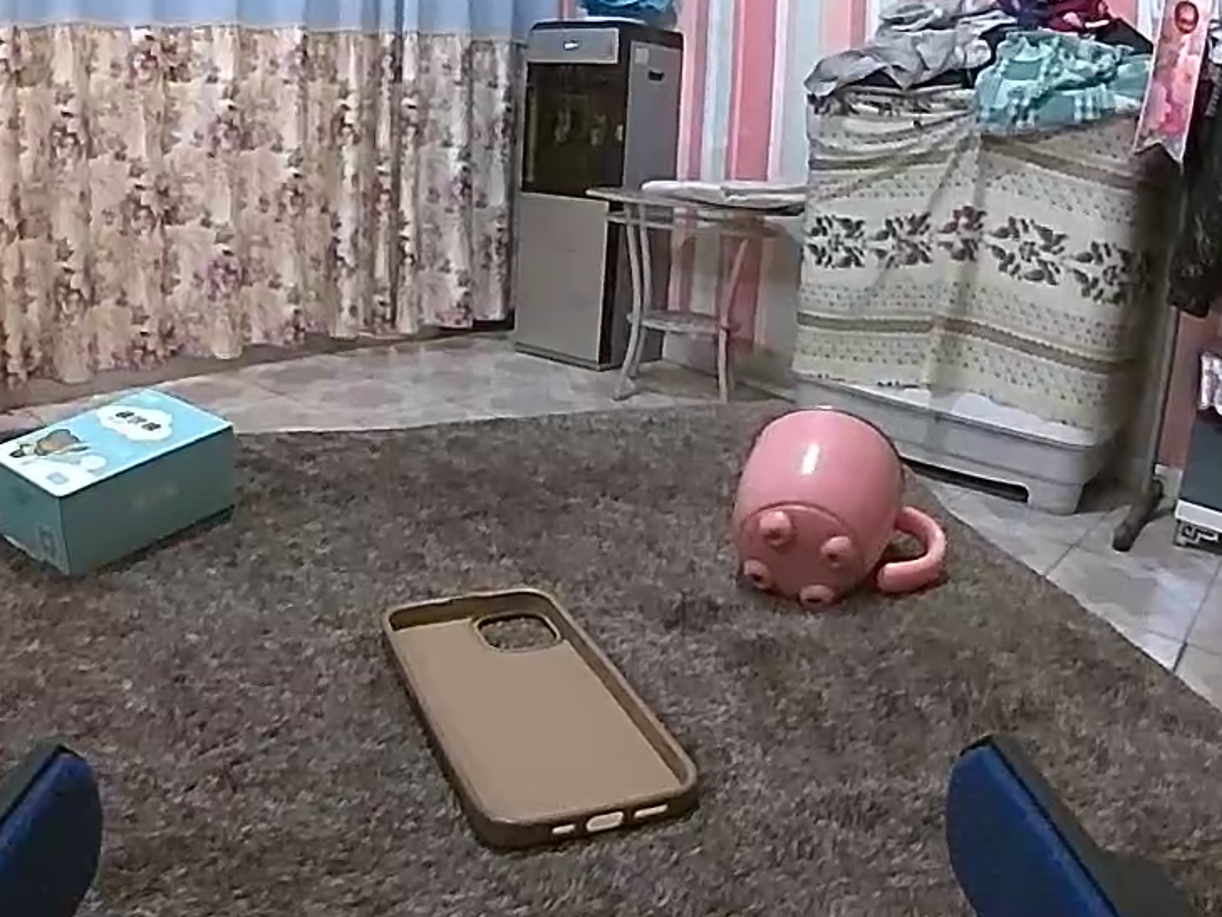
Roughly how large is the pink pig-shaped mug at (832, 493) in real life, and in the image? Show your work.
True size ≈ 8.7 cm
Edge pixels: (821, 408), (847, 596)
Size in the image = √((847 - 821)² + (596 - 408)²) = 190 px
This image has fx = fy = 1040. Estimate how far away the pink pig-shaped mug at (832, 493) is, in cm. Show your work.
Depth = focal length · true size / size in the image = 1040 · 8.7 / 190 = 47.6 cm
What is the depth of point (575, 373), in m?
2.927
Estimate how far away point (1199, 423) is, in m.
1.814
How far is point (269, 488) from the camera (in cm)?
53.4
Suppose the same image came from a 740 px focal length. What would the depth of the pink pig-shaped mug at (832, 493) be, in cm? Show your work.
Depth = focal length · true size / size in the image = 740 · 8.7 / 190 = 33.9 cm
